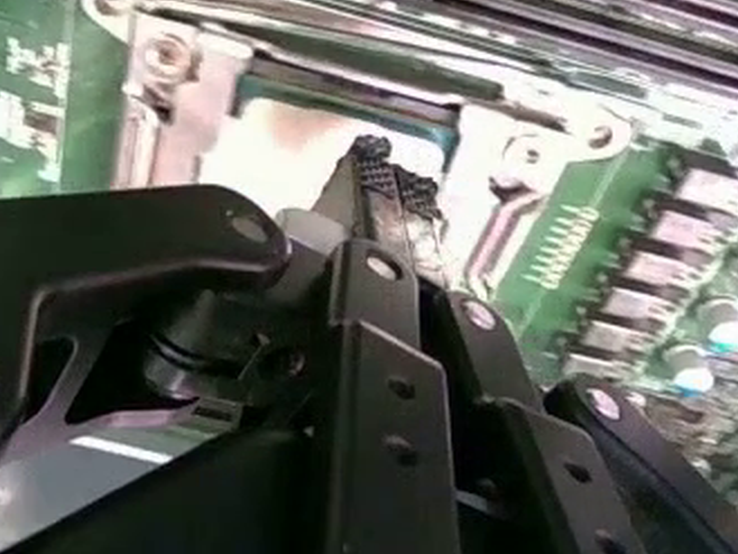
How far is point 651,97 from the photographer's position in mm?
166

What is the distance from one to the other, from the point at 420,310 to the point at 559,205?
6.7cm

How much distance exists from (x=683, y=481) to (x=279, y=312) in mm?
53

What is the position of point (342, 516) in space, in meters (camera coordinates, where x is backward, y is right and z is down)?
(-0.071, -0.002, 0.019)

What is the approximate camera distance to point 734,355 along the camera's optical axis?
0.208 meters

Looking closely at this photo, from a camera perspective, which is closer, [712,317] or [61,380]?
[61,380]

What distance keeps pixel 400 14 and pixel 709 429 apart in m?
0.134

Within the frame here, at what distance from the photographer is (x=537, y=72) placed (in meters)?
0.161

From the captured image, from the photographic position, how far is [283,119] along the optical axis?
163mm

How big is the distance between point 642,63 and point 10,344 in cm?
12.1

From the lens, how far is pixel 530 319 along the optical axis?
20.4cm

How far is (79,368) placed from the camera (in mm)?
97

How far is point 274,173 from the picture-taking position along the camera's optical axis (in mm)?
171

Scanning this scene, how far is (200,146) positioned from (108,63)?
2.3 centimetres

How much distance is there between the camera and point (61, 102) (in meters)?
0.171

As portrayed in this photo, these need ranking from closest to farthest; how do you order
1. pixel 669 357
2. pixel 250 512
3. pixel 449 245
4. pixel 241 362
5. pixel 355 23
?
pixel 250 512 < pixel 241 362 < pixel 355 23 < pixel 449 245 < pixel 669 357

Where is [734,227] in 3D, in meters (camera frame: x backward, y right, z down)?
(-0.185, 0.074, -0.010)

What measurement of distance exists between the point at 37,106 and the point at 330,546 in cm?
13.3

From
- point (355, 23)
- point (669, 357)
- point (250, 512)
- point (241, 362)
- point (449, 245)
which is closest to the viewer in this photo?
point (250, 512)

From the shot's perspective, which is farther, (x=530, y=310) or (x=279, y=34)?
(x=530, y=310)

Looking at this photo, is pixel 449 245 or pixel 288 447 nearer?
pixel 288 447

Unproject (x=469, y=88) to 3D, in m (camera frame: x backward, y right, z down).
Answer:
(-0.163, 0.018, -0.034)

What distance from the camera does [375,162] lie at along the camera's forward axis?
0.154 meters
